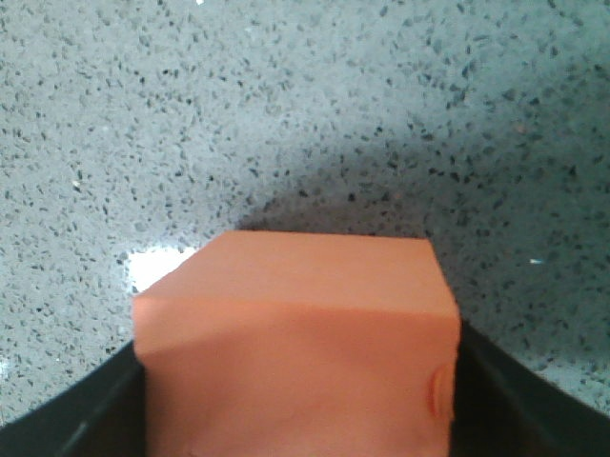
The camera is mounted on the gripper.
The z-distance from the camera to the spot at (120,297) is 161mm.
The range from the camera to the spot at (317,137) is 139mm.
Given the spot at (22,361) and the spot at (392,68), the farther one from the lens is the spot at (22,361).
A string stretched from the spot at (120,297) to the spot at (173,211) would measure 37mm.
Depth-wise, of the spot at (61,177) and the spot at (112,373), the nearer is the spot at (112,373).
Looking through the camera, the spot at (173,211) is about 152mm away.
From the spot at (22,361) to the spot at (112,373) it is 114mm.
